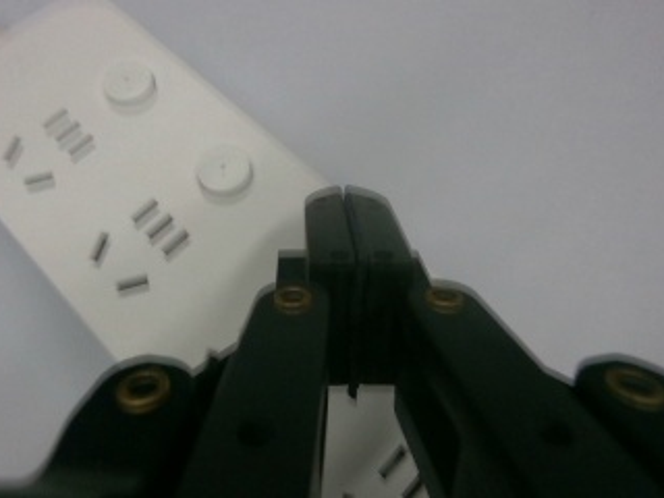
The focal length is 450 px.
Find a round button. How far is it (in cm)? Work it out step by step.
Pixel: (225, 171)
Opposite edges: (198, 170), (252, 170)
Apparent size = 252 − 198 = 54 px
Physical size ≈ 1.4 cm
Distance = focal length × physical size / apparent size = 450 × 1.4 / 54 = 11.7 cm
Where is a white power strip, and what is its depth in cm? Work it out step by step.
Pixel: (144, 189)
Opposite edges: (40, 266), (199, 77)
Apparent size = √((199 − 40)² + (266 − 77)²) = 247 px
Physical size ≈ 6.9 cm
Distance = focal length × physical size / apparent size = 450 × 6.9 / 247 = 12.6 cm
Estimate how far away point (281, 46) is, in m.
0.176
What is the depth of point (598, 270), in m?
0.140
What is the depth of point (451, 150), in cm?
15.7
